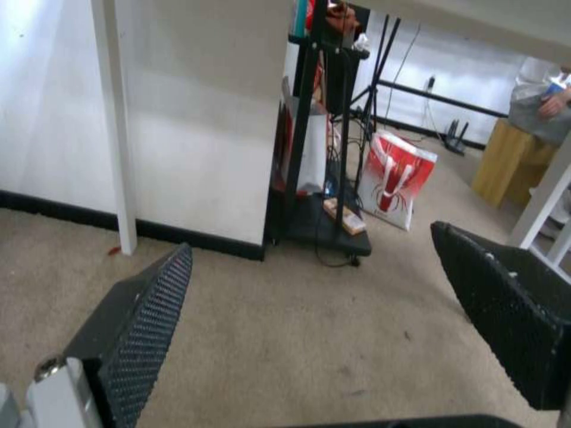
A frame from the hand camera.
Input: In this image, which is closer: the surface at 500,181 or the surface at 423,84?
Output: the surface at 500,181
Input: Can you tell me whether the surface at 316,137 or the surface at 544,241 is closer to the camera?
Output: the surface at 316,137
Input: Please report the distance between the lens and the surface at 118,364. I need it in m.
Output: around 0.07 m
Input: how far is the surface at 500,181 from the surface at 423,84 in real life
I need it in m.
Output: around 1.16 m
